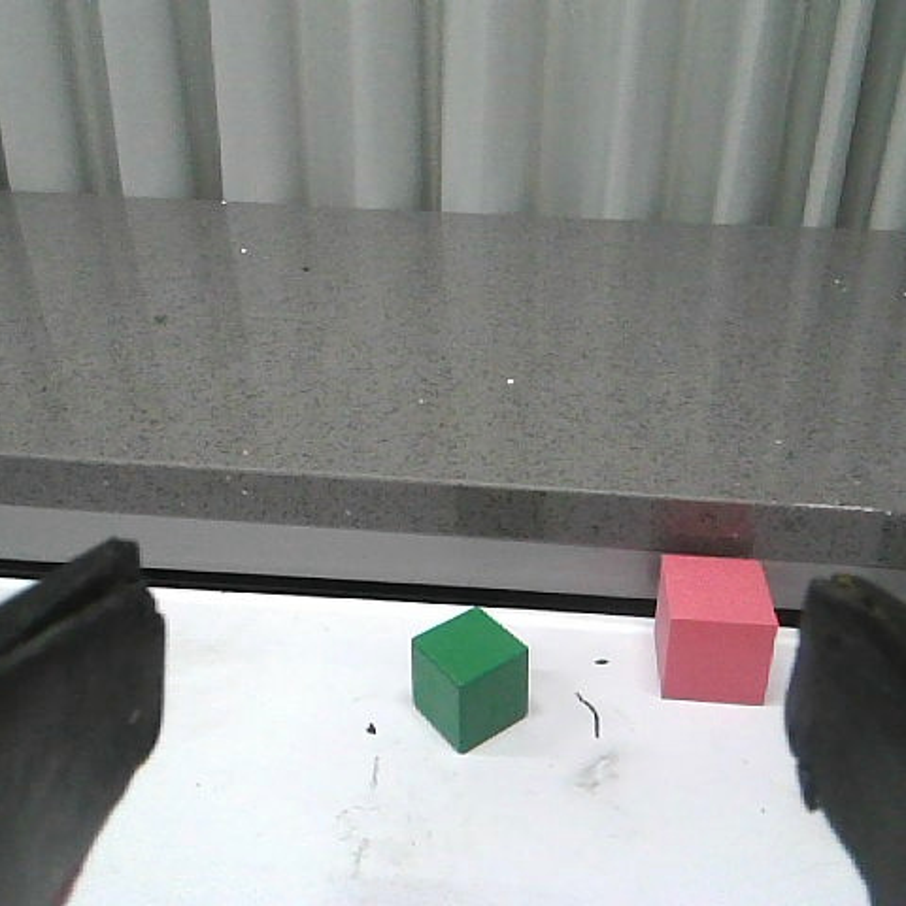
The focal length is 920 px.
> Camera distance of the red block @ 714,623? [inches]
That's 20.5 in.
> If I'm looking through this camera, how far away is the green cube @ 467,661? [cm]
Maybe 50.3 cm.
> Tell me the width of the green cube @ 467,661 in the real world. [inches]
About 2.9 in, judging by the image.
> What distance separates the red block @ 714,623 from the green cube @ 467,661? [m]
About 0.140 m.
